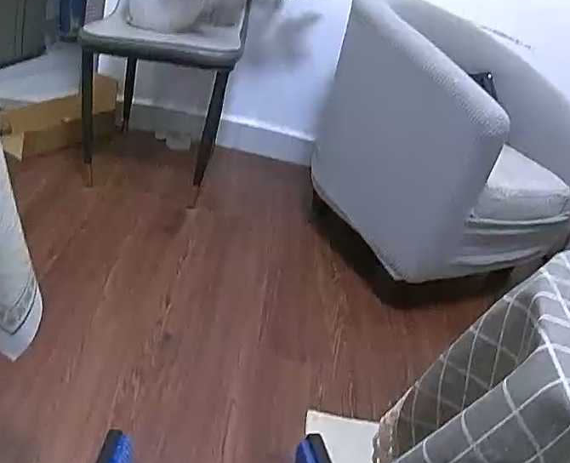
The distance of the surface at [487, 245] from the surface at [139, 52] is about 0.952 m.
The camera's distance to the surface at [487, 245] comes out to 1.187 m.
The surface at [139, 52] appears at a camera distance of 1.205 m.
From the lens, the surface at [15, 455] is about 0.659 m away.
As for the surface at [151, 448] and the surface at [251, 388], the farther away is the surface at [251, 388].
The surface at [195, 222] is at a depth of 1.346 m.
